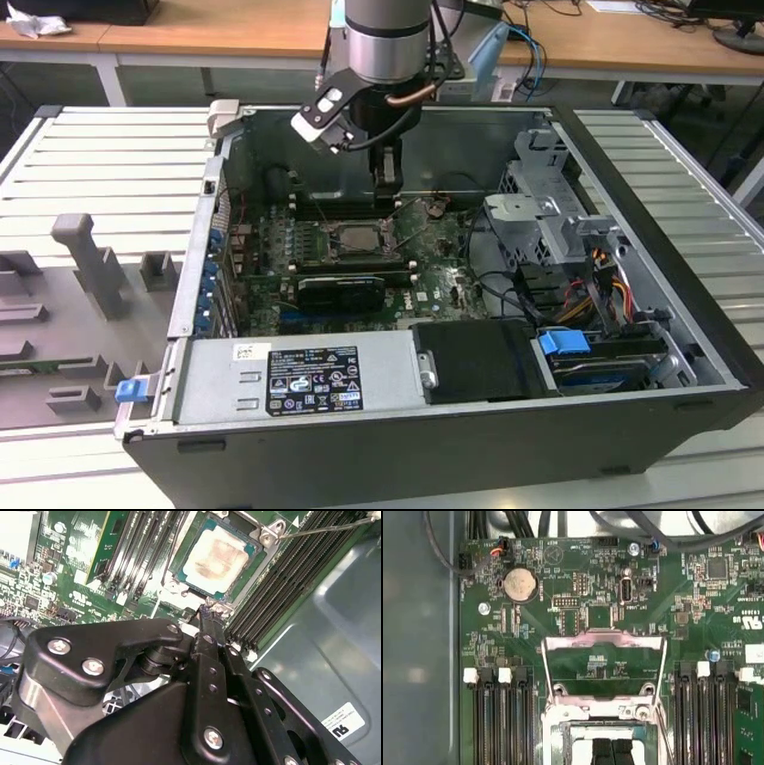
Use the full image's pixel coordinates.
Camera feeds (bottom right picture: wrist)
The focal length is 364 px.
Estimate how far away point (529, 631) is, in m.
0.23
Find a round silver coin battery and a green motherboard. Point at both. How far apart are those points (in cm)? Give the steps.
Round silver coin battery: at (519, 584), depth ≈ 22.2 cm
Green motherboard: at (603, 574), depth ≈ 22.7 cm
Difference in the image plane ≈ 5.2 cm
Depth difference = 22.7 - 22.2 = 0.5 cm
Straight-line distance = √(difference in the image plane² + depth difference²) = √(5.2² + 0.5²) = 5.2 cm
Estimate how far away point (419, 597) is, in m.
0.18
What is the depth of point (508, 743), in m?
0.22
